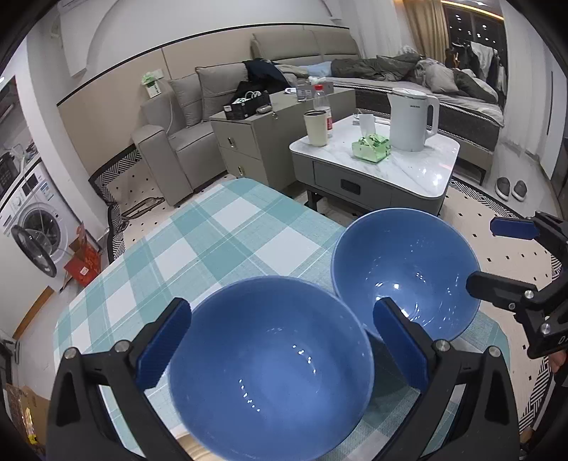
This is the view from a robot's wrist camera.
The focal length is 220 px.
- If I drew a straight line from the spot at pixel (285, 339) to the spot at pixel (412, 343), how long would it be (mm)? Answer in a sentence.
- A string stretched from the spot at pixel (285, 339) to the spot at pixel (412, 343) would measure 170 mm.
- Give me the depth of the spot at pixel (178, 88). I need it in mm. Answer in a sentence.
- Relative to the camera, the spot at pixel (178, 88) sits at a depth of 1268 mm.
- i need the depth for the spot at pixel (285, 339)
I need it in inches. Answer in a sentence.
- From the lens, the spot at pixel (285, 339) is about 8.4 in away.
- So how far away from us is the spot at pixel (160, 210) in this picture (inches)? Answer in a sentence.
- The z-distance from the camera to the spot at pixel (160, 210) is 53.8 in.
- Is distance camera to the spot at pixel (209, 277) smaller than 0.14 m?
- nope
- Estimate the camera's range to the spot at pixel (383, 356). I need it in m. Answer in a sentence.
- The spot at pixel (383, 356) has a depth from the camera of 0.202 m.
